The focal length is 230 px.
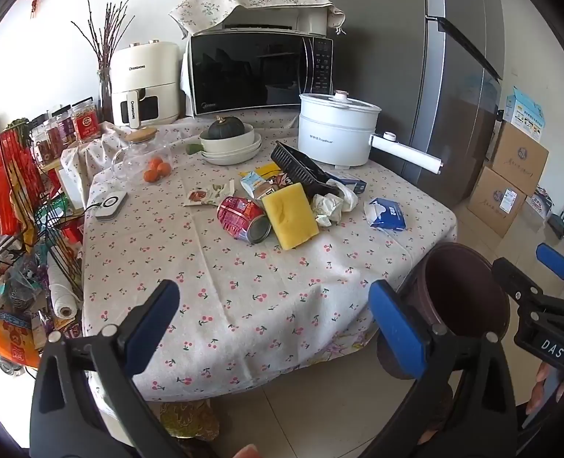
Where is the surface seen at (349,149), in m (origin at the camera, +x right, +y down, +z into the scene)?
(0.178, -0.206, 0.543)

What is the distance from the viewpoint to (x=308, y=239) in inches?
14.58

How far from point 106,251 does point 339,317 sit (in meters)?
0.405

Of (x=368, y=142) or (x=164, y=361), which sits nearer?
(x=164, y=361)

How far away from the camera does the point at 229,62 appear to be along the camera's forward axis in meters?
0.486

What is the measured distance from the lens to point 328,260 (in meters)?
0.332

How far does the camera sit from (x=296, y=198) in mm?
332

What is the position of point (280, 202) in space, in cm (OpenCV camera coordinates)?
(-0.2, -3.9, 32.4)

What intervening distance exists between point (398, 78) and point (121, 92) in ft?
2.918

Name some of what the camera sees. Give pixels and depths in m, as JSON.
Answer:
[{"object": "red can", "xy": [245, 218], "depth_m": 0.345}, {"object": "yellow sponge", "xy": [290, 215], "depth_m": 0.331}, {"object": "blue tissue pack", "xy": [387, 212], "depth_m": 0.388}]

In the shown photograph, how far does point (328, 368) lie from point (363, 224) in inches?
14.43

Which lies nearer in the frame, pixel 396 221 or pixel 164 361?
pixel 164 361

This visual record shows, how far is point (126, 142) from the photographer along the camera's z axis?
52.2cm

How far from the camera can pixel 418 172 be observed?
62.3cm

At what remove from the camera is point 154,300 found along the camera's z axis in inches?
3.37

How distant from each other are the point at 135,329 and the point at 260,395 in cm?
50.0

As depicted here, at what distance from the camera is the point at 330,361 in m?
0.491

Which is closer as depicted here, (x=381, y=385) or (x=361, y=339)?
(x=361, y=339)
